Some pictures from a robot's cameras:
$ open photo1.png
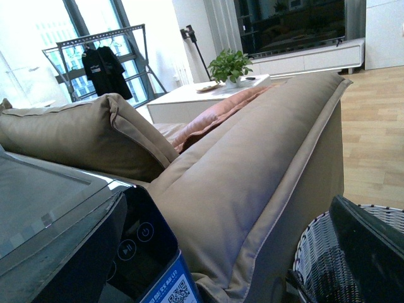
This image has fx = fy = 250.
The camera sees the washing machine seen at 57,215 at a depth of 23.3 centimeters.
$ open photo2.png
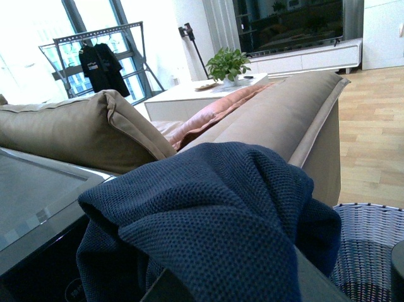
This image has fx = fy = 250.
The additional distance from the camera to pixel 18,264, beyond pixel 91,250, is 7.0 centimeters.
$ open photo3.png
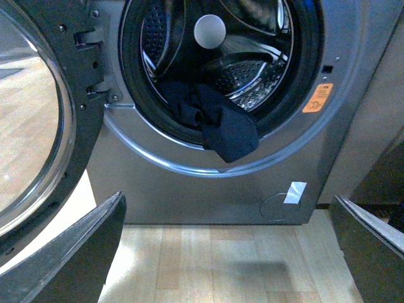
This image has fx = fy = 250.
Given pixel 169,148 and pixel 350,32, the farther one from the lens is pixel 169,148.
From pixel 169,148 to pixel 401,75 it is 47.2 centimeters.
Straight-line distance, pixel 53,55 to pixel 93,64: 10.4 centimeters.
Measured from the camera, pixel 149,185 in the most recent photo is 62.9 centimeters away.
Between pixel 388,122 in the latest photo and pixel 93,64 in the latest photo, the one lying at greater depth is pixel 388,122 in the latest photo.
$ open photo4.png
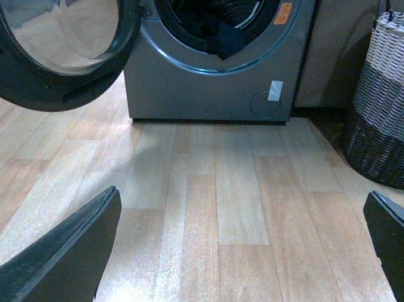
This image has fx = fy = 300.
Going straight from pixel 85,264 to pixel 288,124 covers 119.6 centimeters.
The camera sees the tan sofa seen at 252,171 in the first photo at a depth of 49.4 centimeters.
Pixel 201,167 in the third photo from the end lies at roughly 8.1 centimeters from the camera.
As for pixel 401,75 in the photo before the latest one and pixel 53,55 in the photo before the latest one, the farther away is pixel 401,75 in the photo before the latest one.
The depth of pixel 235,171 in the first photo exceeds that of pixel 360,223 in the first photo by 40.3 centimeters.
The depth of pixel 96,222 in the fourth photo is 8.6 centimeters.
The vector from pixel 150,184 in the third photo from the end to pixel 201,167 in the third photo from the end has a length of 1.7 centimeters.
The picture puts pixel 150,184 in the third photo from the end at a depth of 7.9 centimeters.
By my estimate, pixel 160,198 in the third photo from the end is 6.8 centimeters from the camera.
